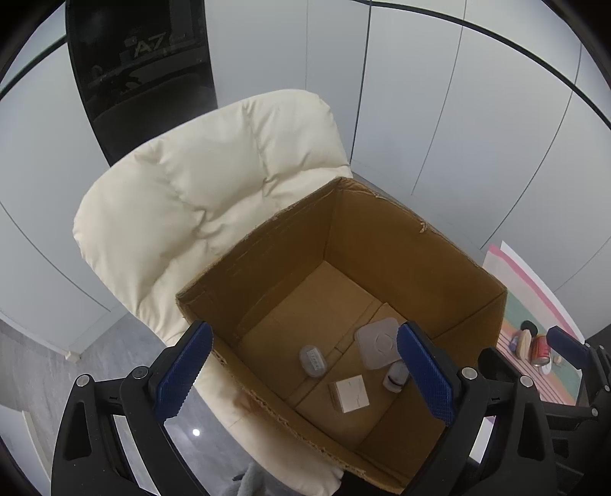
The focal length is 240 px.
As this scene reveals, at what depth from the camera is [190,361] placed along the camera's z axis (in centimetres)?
8.4

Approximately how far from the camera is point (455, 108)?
65.5cm

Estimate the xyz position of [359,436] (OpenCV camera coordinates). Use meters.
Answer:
(0.093, 0.297, 0.302)

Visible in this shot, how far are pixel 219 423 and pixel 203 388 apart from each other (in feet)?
1.841

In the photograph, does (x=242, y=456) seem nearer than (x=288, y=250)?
No

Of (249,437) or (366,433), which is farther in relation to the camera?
(366,433)

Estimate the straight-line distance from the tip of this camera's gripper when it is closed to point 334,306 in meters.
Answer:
0.317

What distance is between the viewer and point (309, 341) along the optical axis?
0.398 meters

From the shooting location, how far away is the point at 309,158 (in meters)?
0.417

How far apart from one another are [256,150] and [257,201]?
97mm

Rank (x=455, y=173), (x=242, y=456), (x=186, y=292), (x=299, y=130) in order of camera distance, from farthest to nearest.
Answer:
1. (x=455, y=173)
2. (x=242, y=456)
3. (x=299, y=130)
4. (x=186, y=292)

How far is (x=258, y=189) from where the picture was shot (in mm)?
422

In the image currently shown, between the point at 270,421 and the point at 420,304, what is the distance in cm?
30.2

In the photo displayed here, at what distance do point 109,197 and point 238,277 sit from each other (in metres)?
0.213

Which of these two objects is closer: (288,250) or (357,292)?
(288,250)

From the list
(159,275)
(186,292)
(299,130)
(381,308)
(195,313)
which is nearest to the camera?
(186,292)

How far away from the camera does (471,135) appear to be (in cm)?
67.4

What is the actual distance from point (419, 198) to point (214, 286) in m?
1.151

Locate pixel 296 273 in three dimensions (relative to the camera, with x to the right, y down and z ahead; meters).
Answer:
(-0.013, 0.028, 0.436)

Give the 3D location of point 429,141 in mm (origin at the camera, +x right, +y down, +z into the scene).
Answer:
(568, -530, 856)

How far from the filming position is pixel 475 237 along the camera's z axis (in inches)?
36.79

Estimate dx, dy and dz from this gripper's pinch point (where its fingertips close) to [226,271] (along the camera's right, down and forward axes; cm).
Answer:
(-8.6, -2.1, 12.2)

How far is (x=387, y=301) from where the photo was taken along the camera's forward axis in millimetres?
432

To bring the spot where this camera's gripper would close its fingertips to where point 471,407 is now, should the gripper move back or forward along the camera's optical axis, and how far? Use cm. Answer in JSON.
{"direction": "back", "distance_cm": 8.4}

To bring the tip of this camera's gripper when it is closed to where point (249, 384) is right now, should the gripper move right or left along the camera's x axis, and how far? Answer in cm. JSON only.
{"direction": "left", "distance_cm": 4.9}

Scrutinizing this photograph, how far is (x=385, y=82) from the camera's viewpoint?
814 mm

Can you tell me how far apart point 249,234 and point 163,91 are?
57.9cm
